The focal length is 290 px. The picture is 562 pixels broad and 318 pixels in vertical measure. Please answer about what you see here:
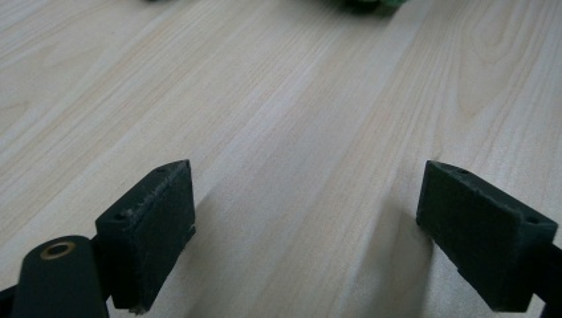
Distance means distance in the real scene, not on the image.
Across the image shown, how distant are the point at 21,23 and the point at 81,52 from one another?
45 millimetres

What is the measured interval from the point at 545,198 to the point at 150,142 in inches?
6.05

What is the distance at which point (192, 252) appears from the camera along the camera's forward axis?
0.316 ft

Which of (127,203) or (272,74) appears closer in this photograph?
(127,203)

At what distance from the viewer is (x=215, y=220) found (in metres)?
0.102

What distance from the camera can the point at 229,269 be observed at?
0.094m

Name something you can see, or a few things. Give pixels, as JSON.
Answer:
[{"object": "garment", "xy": [371, 4]}]

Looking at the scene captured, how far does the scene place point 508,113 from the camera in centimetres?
12.5

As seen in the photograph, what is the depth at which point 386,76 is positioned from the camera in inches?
5.32

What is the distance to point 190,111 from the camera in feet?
0.409

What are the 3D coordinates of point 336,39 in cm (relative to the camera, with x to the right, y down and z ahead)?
(2.9, -6.2, 14.7)

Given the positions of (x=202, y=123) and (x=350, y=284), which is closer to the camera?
(x=350, y=284)

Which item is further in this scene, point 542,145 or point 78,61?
point 78,61

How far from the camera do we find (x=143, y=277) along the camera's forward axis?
6.2 centimetres

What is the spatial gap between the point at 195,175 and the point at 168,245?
0.131 ft

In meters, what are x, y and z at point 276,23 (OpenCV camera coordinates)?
(-0.002, -0.073, 0.153)

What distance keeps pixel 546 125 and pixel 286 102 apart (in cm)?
11.2

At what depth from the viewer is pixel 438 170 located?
0.256 feet
